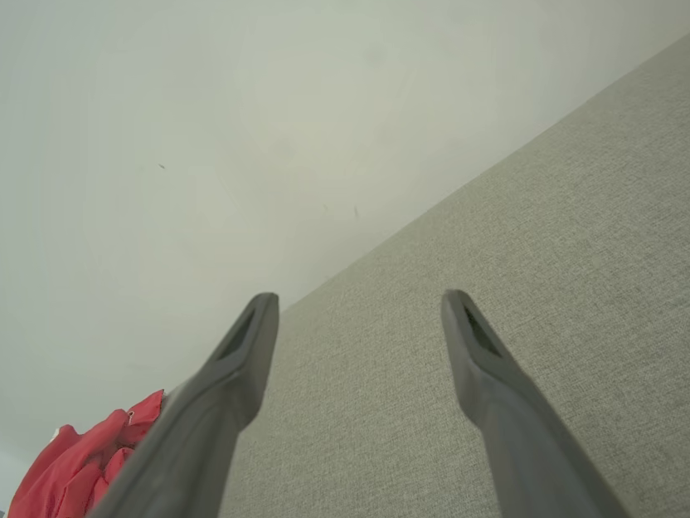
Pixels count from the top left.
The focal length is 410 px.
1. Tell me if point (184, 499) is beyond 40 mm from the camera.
yes
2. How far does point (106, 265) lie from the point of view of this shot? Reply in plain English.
Estimated at 733 mm.
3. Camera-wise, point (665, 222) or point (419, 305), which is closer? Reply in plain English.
Looks like point (665, 222).
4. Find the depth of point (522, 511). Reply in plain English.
I'd say 61 mm.
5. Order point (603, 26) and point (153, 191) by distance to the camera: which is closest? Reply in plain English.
Point (603, 26) is closer to the camera.
